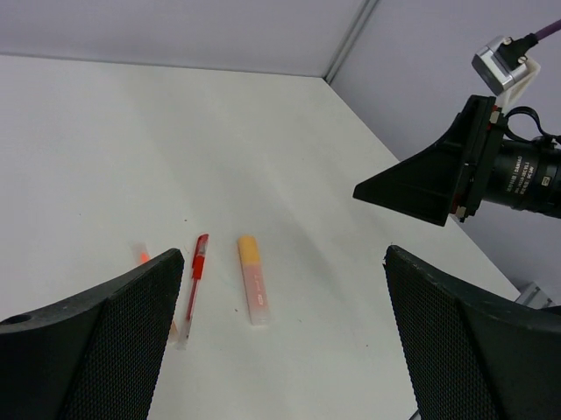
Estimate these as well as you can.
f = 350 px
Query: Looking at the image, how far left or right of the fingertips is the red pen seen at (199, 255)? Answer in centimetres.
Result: 10.3 cm left
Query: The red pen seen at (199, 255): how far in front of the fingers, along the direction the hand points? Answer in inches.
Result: Around 5.7 in
